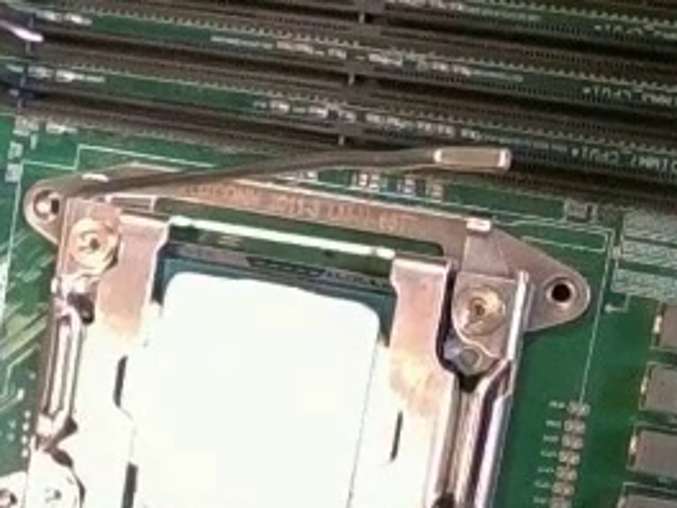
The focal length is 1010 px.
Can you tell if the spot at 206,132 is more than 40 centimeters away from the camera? No
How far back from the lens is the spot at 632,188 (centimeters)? 16.4 centimeters
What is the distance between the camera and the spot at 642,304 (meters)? 0.166 meters
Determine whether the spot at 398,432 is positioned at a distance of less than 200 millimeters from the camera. Yes
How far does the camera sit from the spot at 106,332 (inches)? 7.1 inches
